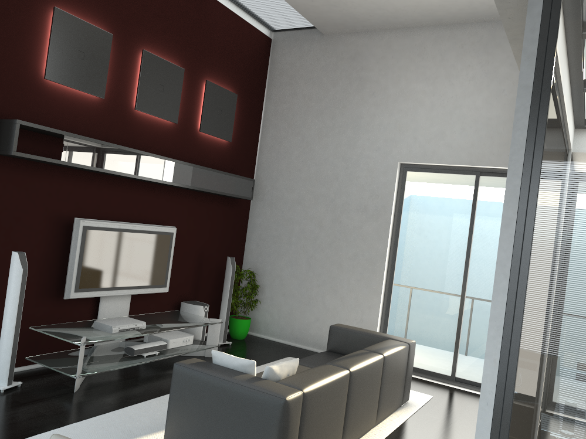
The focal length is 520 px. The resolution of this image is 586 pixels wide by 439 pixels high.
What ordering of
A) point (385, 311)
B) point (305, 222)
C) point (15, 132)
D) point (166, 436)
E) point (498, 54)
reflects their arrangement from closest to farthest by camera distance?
point (166, 436), point (15, 132), point (498, 54), point (385, 311), point (305, 222)

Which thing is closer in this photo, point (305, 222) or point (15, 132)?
point (15, 132)

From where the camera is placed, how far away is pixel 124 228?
5614 mm

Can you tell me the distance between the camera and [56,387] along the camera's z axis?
4.62m

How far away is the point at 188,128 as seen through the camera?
659 centimetres

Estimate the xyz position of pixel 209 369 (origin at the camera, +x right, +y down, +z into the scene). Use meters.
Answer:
(-0.56, 1.00, 3.47)

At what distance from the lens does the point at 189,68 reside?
6486 millimetres

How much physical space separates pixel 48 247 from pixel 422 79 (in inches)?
192

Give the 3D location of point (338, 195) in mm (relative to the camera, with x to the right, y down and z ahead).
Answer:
(636, -335, 7237)

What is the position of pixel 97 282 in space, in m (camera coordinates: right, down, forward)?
(-2.02, 0.65, 5.37)

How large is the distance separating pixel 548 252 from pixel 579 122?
1.52 ft

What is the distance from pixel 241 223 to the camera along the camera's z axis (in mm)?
7801

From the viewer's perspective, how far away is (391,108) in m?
6.95

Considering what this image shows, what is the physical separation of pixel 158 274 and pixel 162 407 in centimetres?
200

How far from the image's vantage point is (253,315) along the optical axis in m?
7.78

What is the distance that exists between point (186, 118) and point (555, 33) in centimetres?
524

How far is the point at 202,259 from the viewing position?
7.10 m

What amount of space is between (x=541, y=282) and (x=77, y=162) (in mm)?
4298

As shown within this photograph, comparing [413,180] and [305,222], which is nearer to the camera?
[413,180]

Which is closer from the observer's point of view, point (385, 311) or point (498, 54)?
point (498, 54)

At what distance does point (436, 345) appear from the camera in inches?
257

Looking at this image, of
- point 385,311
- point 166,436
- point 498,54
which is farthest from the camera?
point 385,311

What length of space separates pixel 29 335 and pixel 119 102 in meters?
2.55
